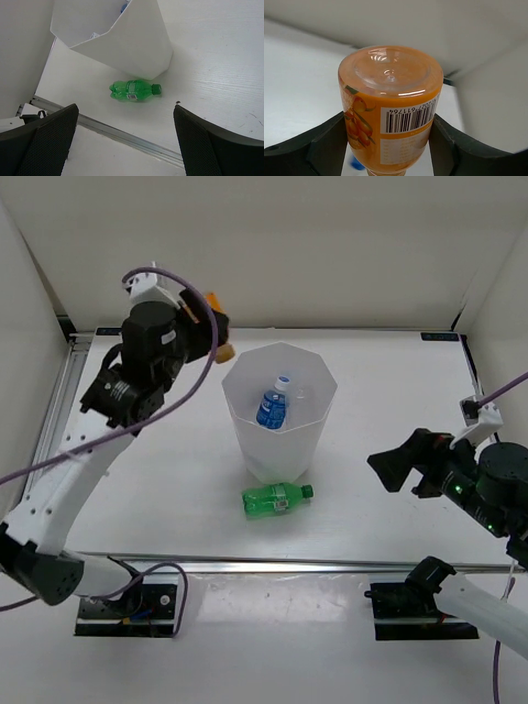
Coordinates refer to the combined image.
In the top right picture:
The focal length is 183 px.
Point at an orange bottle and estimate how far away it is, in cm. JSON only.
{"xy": [389, 93], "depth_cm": 8.4}
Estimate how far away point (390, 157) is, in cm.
10.8
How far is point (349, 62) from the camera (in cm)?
10.5
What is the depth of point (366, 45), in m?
0.692
